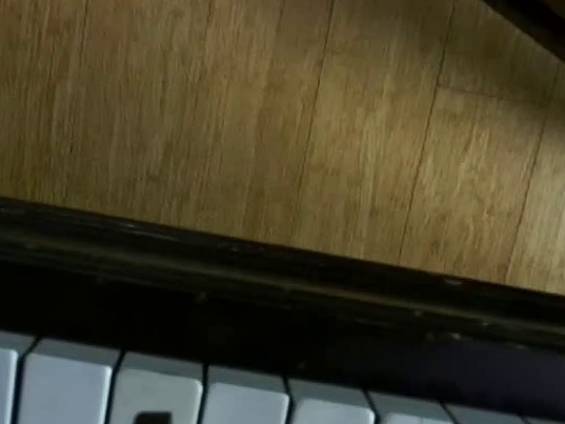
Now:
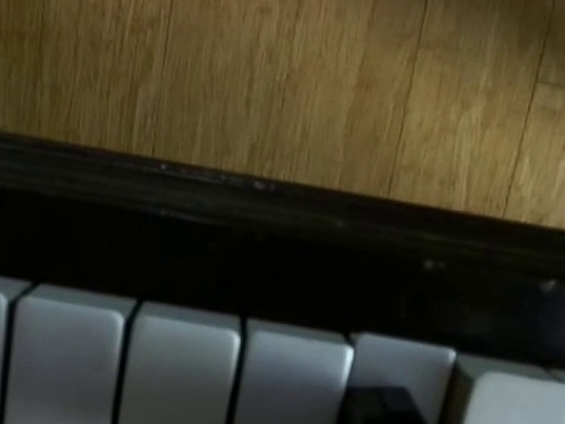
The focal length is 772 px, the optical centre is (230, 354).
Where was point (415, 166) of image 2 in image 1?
[323, 166]
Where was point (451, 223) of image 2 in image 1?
[147, 243]
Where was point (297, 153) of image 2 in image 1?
[210, 152]
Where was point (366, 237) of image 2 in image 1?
[52, 257]
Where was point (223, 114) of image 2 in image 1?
[138, 113]
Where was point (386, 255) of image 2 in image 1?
[66, 272]
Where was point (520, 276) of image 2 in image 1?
[178, 289]
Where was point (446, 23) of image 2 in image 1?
[351, 29]
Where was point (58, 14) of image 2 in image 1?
out of view
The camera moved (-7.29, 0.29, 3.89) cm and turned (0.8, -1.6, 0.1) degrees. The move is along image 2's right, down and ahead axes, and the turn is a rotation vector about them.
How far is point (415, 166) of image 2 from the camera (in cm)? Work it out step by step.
Same point in image 1: (323, 166)
Lens distortion: small
Without the rotation = (323, 166) rotated by (-0.8, 1.6, -0.1) degrees = (344, 177)
Parallax in x = 344 - 415 = -71 px
Pixels from centre = 344 - 230 = 114 px
Depth = (focal length · move right - pixels from centre · move ahead) / parallax = (772 · (-7.29) - 114 · 3.89) / (-71) = (-5627.88 - 443.46) / (-71) = -6071.34 / (-71) = 85.5 cm
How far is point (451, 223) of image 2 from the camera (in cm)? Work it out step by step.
Same point in image 1: (147, 243)
Lens distortion: small
Without the rotation = (147, 243) rotated by (-0.8, 1.6, -0.1) degrees = (169, 254)
Parallax in x = 169 - 451 = -282 px
Pixels from centre = 169 - 230 = -61 px
Depth = (focal length · move right - pixels from centre · move ahead) / parallax = (772 · (-7.29) - (-61) · 3.89) / (-282) = (-5627.88 - (-237.29)) / (-282) = -5390.59 / (-282) = 19.1 cm
